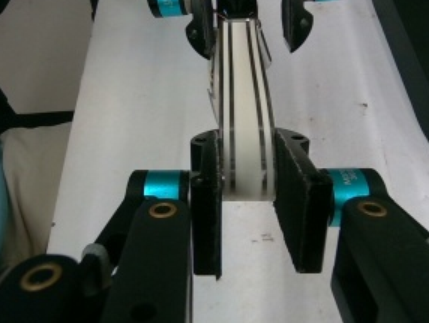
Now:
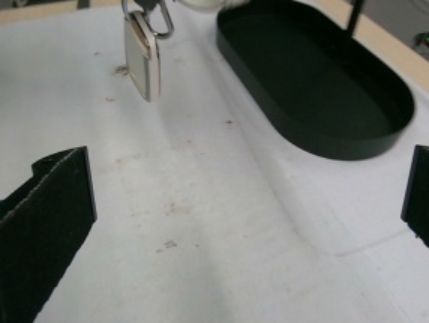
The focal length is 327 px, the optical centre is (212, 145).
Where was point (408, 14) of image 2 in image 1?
out of view
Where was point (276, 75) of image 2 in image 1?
out of view
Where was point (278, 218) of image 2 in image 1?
hidden
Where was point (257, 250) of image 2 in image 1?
hidden
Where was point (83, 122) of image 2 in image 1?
[200, 67]
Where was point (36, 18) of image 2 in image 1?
out of view
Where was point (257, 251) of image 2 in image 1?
hidden
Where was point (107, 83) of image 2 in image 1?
hidden
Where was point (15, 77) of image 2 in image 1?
out of view
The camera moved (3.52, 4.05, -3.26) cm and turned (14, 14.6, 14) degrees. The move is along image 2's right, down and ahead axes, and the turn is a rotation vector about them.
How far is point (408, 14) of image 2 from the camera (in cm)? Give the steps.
In image 1: out of view, so can't triangulate
Depth ≈ 202.5 cm
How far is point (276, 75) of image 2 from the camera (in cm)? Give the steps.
In image 1: out of view, so can't triangulate
Depth ≈ 40.3 cm
